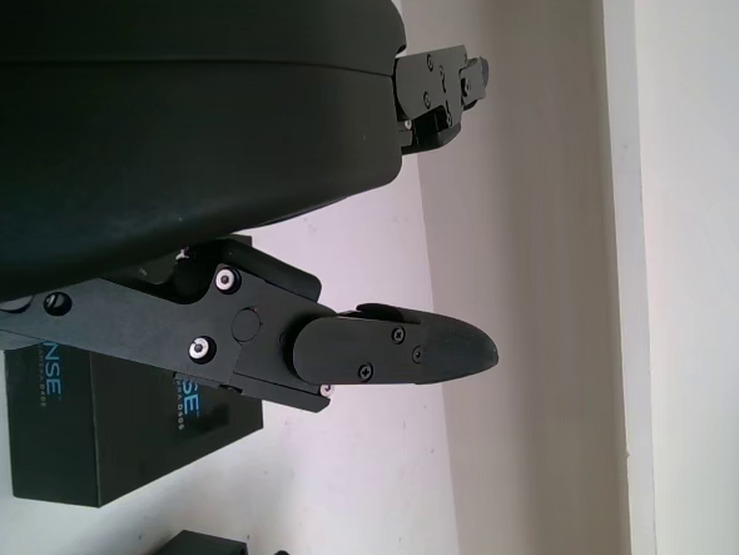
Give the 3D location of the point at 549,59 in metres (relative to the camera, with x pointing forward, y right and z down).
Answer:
(0.418, 0.152, -0.185)

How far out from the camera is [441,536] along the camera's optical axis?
18.37 inches

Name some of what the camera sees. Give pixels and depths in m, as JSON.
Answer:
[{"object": "lid", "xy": [118, 430], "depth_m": 0.138}]

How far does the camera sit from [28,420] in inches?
5.39

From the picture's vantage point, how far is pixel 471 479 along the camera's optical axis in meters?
0.520

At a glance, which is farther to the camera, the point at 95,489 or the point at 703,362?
the point at 703,362

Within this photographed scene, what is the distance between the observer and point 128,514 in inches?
6.67

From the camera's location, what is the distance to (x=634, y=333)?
0.418 metres

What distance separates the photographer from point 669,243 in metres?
0.415

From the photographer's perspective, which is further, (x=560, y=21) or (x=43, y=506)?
(x=560, y=21)

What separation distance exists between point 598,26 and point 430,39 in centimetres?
14.0

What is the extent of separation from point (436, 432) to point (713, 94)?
36.6 centimetres

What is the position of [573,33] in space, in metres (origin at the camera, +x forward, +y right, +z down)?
(0.408, 0.168, -0.202)

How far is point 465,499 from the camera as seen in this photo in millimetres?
527

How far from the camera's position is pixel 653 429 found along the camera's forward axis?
44.8 centimetres

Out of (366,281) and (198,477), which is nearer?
(198,477)

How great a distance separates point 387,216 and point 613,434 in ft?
0.969

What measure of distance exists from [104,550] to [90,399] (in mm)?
66
